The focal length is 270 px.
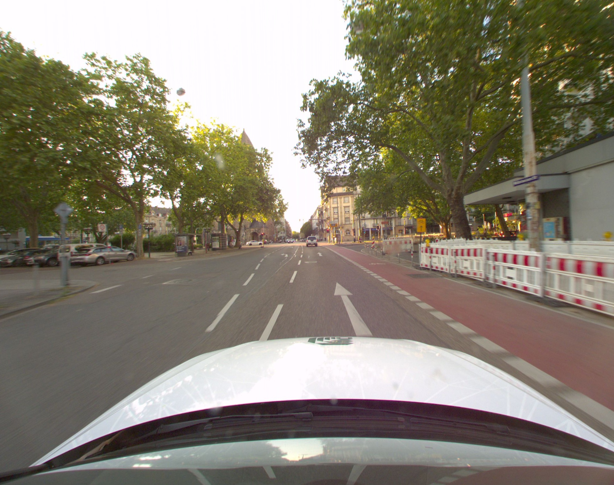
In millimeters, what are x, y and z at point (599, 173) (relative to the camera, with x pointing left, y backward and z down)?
(-10037, -8510, -2330)

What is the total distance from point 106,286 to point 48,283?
3.66 m

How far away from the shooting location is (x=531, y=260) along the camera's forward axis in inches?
235

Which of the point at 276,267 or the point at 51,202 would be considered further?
the point at 51,202

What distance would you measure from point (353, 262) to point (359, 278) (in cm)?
572

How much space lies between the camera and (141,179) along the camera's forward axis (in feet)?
91.8

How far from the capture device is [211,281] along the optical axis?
10161 mm

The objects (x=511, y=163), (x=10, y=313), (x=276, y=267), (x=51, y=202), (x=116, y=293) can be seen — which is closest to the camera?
(x=10, y=313)

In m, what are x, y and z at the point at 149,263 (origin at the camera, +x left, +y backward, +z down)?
(11.68, -21.35, 1.49)

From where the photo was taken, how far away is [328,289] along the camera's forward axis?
303 inches

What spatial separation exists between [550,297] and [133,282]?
13032 mm

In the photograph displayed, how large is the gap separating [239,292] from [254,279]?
2.59 meters

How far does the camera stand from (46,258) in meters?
24.4

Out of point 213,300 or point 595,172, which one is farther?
point 595,172

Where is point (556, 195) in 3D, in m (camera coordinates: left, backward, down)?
(-10.31, -10.40, -1.92)

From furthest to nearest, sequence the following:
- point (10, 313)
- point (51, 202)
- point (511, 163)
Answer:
point (51, 202), point (511, 163), point (10, 313)

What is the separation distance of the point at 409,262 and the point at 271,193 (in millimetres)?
35877

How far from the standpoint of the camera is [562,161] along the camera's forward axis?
988 centimetres

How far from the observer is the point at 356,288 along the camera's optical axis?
7.73 m

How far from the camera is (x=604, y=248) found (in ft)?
21.5

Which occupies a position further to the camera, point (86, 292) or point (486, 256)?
point (86, 292)

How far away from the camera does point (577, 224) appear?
9.50m

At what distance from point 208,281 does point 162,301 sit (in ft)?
10.1
